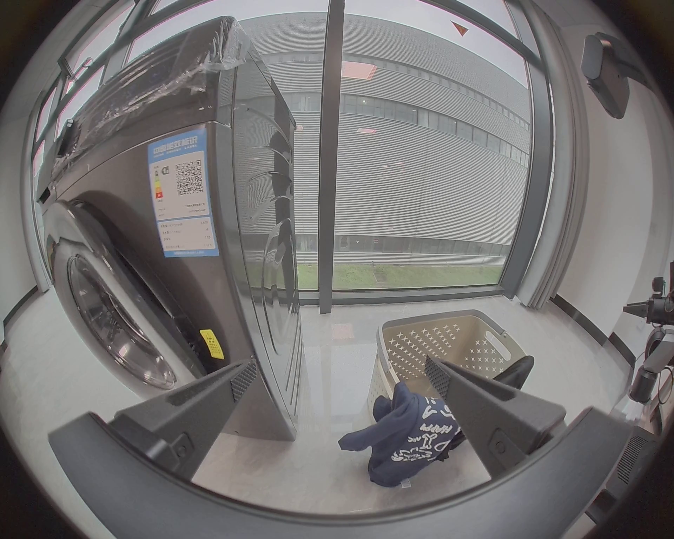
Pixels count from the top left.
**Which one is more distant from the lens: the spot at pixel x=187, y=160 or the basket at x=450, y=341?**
the basket at x=450, y=341

